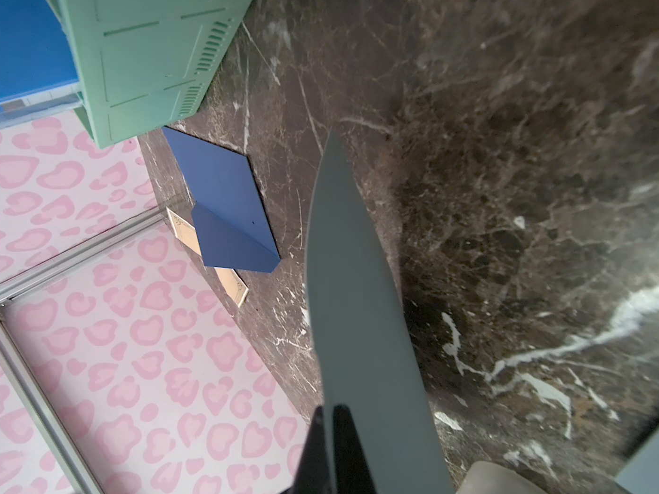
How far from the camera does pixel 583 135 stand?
0.097 m

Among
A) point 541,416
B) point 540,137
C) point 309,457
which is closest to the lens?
point 309,457

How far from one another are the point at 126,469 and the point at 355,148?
82.8 cm

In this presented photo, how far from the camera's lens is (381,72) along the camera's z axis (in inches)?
5.40

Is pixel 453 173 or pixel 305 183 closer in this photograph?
pixel 453 173

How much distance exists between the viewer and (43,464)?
0.629 metres

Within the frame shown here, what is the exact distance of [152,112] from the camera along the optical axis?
9.85 inches

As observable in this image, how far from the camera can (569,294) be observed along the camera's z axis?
0.410 feet

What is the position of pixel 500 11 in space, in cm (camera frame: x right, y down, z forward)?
(5.2, -6.7, 9.6)

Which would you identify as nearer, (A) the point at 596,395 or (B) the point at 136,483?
(A) the point at 596,395

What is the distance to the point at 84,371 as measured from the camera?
701 millimetres

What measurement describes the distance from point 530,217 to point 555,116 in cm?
3.6

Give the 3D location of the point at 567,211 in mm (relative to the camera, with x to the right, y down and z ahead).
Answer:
(83, -12, 111)

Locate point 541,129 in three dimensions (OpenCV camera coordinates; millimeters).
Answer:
(70, -36, 104)

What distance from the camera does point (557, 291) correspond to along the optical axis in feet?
0.422

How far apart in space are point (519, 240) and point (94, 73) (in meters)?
0.215

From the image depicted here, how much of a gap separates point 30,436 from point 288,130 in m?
0.831

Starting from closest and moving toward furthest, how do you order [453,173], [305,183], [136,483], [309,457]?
[309,457] < [453,173] < [305,183] < [136,483]

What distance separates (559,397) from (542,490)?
0.090 metres

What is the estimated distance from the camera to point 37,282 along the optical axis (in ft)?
2.307

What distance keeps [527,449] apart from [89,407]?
2.729 feet

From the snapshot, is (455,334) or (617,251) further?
(455,334)

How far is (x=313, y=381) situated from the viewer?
1.656 feet
